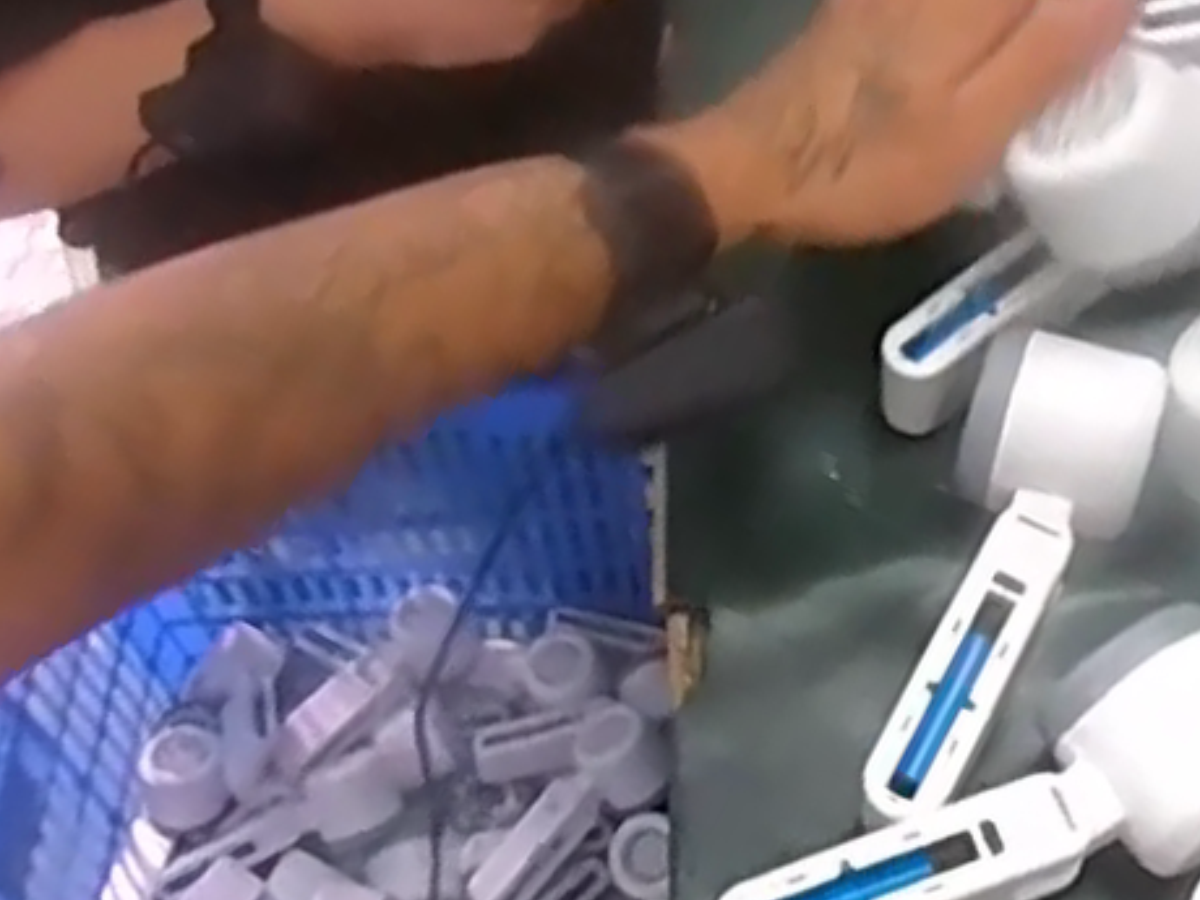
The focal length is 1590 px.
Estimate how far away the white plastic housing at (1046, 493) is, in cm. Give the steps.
Opposite edges: (1083, 339), (944, 804)
Physical size ≈ 14.5 cm
Apparent size = √((1083 − 944)² + (804 − 339)²) = 485 px
Depth = focal length × physical size / apparent size = 1590 × 14.5 / 485 = 47.5 cm
